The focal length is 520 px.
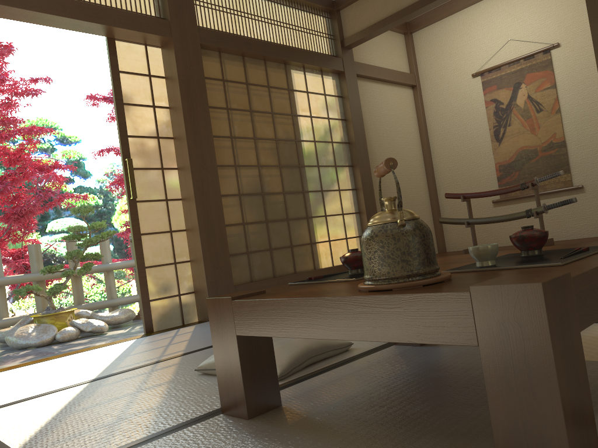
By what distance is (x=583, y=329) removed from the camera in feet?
3.08

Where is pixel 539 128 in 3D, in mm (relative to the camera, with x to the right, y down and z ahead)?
(2526, -1010, 5444)

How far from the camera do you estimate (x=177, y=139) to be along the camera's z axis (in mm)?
4115

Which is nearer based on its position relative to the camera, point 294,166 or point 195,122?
point 195,122

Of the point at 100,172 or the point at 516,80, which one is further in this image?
the point at 100,172

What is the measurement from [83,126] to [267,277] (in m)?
6.95

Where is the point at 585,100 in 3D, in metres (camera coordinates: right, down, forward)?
(2.84, -1.22, 5.13)

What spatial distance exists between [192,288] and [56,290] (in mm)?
1811

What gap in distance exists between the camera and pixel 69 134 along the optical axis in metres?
9.68

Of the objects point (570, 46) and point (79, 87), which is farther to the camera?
point (79, 87)

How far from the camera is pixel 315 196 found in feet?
16.6

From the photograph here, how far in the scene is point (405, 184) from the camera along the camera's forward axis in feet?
20.0

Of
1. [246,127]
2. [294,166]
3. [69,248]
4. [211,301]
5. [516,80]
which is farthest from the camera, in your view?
[69,248]

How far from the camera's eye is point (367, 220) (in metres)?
5.40

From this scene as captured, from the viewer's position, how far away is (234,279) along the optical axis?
4270 mm

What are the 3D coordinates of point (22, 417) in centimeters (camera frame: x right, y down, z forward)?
(-99, 69, 185)

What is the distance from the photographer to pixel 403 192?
603 centimetres

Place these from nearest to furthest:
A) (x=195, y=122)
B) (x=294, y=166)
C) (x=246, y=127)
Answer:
(x=195, y=122) → (x=246, y=127) → (x=294, y=166)

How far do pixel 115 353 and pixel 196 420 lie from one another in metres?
1.67

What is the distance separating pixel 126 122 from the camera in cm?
392

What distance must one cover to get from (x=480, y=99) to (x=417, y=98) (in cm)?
79

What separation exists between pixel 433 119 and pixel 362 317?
5.65 m

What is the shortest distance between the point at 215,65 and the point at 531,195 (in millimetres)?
3551
